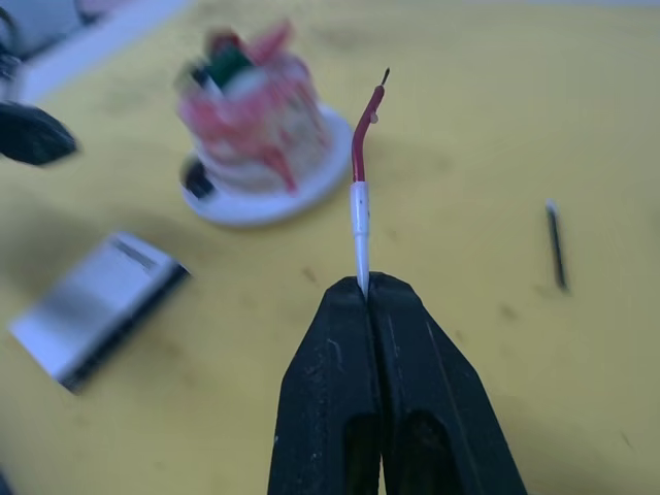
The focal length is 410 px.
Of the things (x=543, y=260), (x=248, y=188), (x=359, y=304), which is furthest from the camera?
(x=248, y=188)

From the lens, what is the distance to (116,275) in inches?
9.57

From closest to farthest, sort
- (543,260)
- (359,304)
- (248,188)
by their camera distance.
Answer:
(359,304) → (543,260) → (248,188)

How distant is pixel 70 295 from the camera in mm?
240

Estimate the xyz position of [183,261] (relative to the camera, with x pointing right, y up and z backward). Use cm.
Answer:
(-9.2, -0.9, -25.5)

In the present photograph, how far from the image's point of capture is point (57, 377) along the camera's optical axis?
20.5 centimetres

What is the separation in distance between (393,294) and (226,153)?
0.559 feet

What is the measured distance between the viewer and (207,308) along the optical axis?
227 mm

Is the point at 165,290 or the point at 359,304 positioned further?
the point at 165,290

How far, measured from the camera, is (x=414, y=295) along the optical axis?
0.083 m

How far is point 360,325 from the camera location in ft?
0.239

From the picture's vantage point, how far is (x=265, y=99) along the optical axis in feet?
0.689

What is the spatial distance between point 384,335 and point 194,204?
215mm

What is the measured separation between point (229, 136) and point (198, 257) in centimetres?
8.1

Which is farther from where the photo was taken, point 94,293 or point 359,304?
point 94,293

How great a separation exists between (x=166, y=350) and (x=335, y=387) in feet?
0.597

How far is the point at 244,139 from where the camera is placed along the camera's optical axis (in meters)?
0.219

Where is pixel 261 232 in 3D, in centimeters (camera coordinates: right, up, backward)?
(-4.3, 0.9, -25.8)

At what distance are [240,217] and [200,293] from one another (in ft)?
0.166

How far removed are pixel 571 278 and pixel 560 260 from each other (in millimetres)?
10

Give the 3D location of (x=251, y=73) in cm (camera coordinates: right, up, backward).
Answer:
(-4.1, 9.1, -21.1)

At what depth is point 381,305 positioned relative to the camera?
79 mm

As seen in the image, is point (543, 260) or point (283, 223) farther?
point (283, 223)
